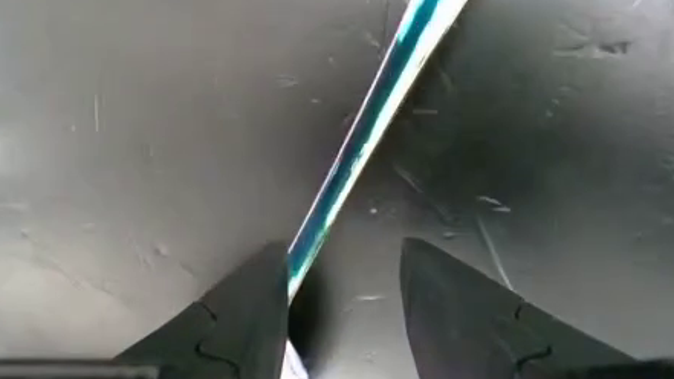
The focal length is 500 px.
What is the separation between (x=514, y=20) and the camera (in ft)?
0.345

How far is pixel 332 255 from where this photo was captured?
0.436ft

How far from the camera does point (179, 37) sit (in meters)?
0.124

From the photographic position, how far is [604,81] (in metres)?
0.105

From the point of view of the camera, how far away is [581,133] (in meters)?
0.109

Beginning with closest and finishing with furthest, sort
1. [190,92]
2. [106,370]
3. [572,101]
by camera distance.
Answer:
[106,370] < [572,101] < [190,92]

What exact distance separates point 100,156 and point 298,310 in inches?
2.92

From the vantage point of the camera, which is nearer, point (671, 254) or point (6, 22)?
point (671, 254)

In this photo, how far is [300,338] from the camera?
144 mm

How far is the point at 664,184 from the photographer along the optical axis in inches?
4.28

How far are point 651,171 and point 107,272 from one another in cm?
15.0

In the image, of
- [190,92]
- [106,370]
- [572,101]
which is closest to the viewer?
[106,370]

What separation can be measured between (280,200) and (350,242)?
2.1 centimetres

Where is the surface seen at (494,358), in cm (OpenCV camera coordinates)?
(2.0, 2.2, 6.7)

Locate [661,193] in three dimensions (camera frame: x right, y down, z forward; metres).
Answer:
(0.068, 0.001, 0.109)

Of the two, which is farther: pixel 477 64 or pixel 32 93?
pixel 32 93

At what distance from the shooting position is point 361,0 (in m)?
0.111

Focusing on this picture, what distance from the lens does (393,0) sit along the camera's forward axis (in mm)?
109

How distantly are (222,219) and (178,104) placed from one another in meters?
0.034

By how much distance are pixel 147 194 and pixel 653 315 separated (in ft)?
0.432

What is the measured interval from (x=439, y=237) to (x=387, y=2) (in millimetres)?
57

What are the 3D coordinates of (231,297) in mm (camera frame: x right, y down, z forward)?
(-16, 17, 75)
